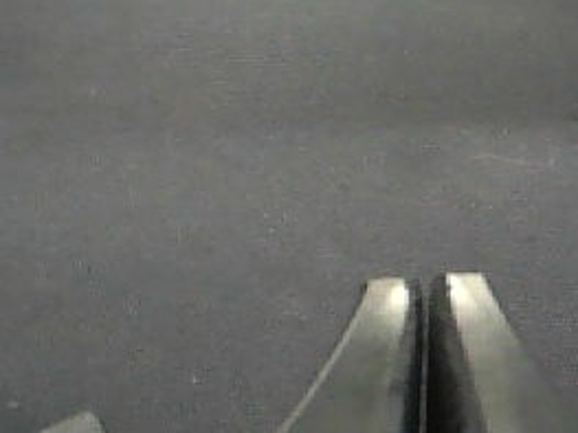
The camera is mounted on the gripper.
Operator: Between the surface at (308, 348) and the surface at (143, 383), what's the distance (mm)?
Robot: Around 71 mm.
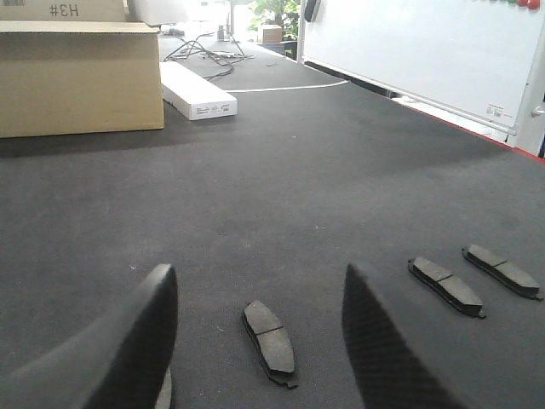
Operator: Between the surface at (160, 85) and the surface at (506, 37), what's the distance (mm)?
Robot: Around 840 mm.
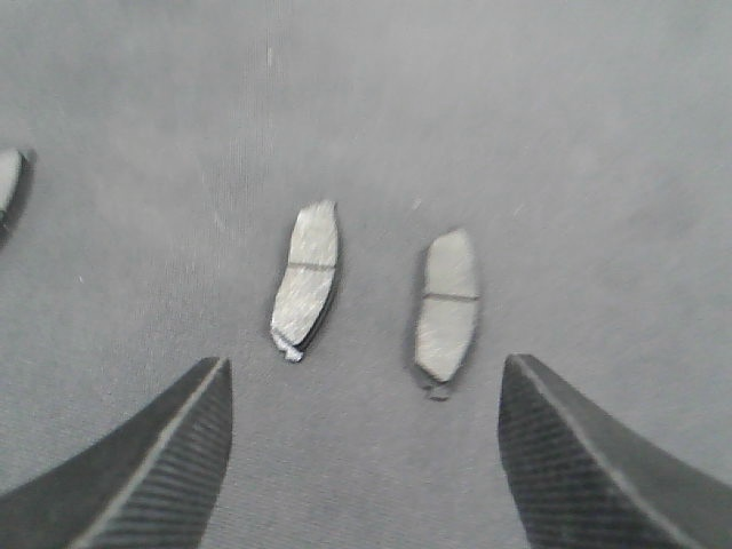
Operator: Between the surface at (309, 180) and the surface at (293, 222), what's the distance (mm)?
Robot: Around 37 mm.
